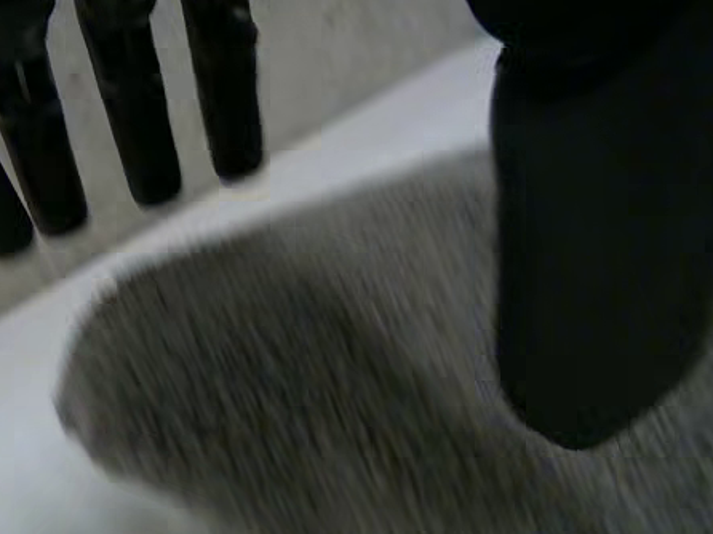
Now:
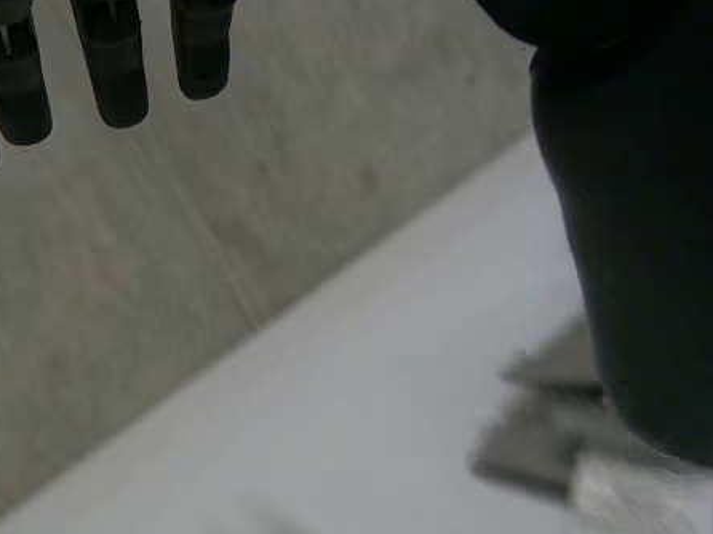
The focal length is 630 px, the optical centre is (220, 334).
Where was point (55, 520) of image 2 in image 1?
out of view
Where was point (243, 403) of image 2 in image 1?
[20, 384]
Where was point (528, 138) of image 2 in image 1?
[381, 99]
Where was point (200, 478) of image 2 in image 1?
out of view
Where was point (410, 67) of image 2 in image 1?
out of view
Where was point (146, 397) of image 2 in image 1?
out of view
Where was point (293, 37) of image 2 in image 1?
out of view
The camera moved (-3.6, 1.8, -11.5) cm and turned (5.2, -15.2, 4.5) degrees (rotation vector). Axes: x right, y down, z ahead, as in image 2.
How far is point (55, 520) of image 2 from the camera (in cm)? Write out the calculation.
Same point in image 1: out of view, so can't triangulate
Depth by eye ≈ 54.7 cm
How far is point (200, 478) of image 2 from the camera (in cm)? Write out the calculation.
Same point in image 1: out of view, so can't triangulate
Depth by eye ≈ 47.8 cm
